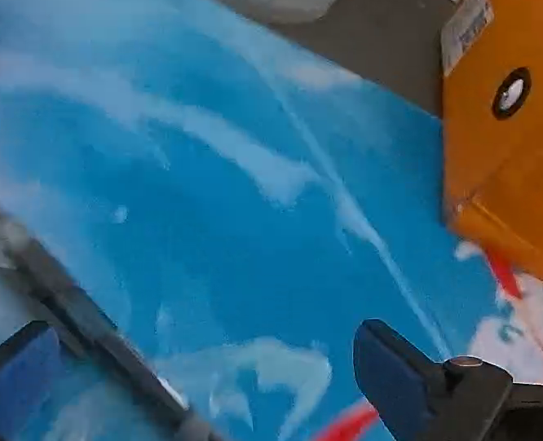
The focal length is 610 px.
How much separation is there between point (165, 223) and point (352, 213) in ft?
0.263

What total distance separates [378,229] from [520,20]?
0.133 m

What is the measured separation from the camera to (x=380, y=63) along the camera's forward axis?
0.335 meters

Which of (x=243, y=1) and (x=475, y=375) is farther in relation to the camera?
(x=243, y=1)

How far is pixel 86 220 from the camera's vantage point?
0.189 metres

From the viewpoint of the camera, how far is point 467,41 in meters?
0.330

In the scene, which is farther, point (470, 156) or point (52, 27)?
point (470, 156)

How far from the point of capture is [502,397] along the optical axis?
91 mm

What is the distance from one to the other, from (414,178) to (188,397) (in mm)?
157

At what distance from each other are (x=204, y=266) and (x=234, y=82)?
0.324 ft

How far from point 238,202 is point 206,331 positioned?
0.056m

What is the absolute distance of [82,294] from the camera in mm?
167

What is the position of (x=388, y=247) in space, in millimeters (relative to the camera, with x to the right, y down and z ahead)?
(47, 11, 241)

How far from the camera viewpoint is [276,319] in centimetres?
19.8

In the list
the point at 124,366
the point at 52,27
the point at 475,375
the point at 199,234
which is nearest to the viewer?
the point at 475,375

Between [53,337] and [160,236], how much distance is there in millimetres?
73

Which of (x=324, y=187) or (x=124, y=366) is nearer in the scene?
(x=124, y=366)

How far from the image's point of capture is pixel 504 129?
0.807 ft

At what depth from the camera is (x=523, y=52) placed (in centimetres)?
25.7

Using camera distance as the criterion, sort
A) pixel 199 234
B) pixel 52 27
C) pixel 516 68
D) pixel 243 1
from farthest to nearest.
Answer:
pixel 243 1 > pixel 516 68 > pixel 52 27 > pixel 199 234

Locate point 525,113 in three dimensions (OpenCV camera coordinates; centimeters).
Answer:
(10.6, -4.3, 23.4)

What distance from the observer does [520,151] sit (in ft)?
0.749

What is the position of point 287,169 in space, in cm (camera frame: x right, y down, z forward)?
(0.6, -2.0, 24.3)
